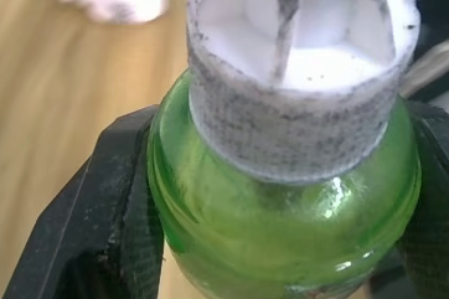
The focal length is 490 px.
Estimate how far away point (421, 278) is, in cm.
7.1
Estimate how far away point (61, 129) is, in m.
0.281
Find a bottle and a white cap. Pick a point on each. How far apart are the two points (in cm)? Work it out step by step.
Bottle: pixel (285, 161), depth ≈ 5.8 cm
White cap: pixel (304, 16), depth ≈ 5.4 cm
Difference in the image plane ≈ 1.7 cm
Depth difference = 5.8 − 5.4 = 0.4 cm
Distance = √(difference in the image plane² + depth difference²) = √(1.7² + 0.4²) = 1.7 cm
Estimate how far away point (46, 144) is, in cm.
27.3
